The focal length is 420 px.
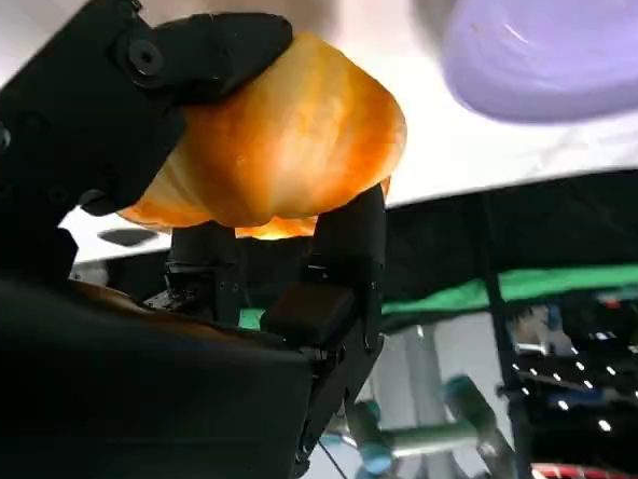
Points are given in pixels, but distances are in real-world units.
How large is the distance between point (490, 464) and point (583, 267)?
974 mm

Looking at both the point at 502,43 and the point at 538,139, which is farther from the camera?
the point at 538,139

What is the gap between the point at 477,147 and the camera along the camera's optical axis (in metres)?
0.32

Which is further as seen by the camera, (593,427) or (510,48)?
(593,427)

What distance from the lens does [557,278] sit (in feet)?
2.47

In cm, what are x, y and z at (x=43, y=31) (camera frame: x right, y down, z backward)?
(-10.2, -7.7, -15.5)

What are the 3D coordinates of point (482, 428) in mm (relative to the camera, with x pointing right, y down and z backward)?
(468, 544, -1197)

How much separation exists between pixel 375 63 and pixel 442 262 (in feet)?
1.85

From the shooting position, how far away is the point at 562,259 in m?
0.72

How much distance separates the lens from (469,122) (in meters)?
0.28

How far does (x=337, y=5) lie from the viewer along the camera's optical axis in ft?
0.52

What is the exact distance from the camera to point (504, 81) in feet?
0.66

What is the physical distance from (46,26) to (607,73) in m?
0.25

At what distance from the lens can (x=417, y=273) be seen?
0.72 metres

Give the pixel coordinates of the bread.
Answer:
(281,145)

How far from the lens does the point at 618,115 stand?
22.7 cm

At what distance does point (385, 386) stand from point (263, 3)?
5.343 ft

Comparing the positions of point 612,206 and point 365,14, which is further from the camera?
point 612,206
